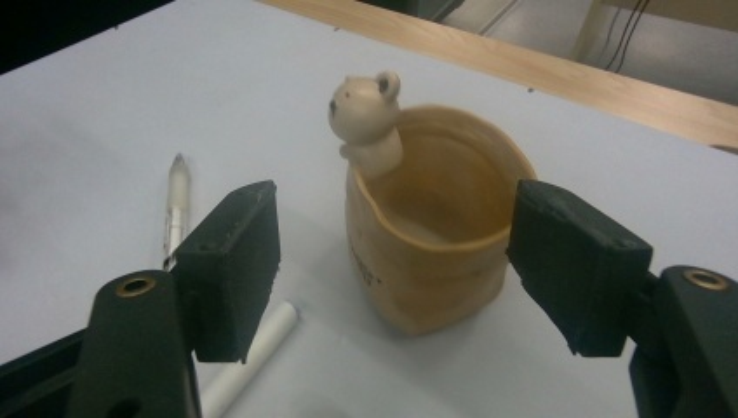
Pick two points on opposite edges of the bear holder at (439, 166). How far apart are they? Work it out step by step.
Actual size ≈ 9.4 cm
Edge pixels: (426, 106), (457, 319)
Apparent size = √((457 − 426)² + (319 − 106)²) = 215 px
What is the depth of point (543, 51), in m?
1.64
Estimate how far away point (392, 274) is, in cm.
14.3
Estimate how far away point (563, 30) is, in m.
1.75
